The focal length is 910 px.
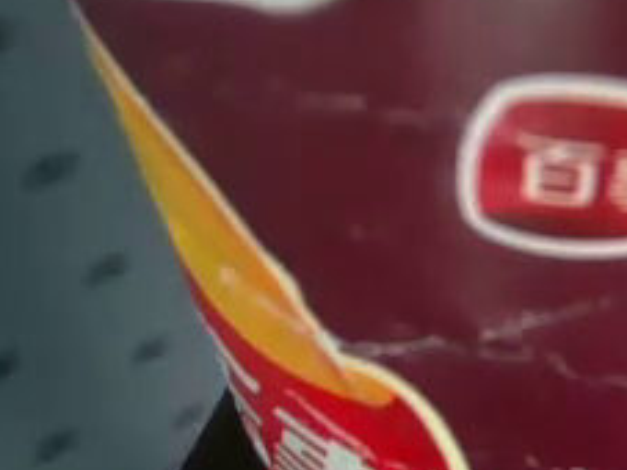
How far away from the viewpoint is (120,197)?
0.163 m

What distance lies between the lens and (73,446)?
0.580ft

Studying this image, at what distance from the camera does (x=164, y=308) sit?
0.183 metres

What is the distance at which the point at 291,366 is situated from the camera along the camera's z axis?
0.172ft

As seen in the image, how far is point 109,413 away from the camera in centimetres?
18.2

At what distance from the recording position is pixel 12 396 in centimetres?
16.1

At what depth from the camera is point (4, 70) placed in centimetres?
13.7

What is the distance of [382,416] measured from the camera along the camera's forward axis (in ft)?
0.170
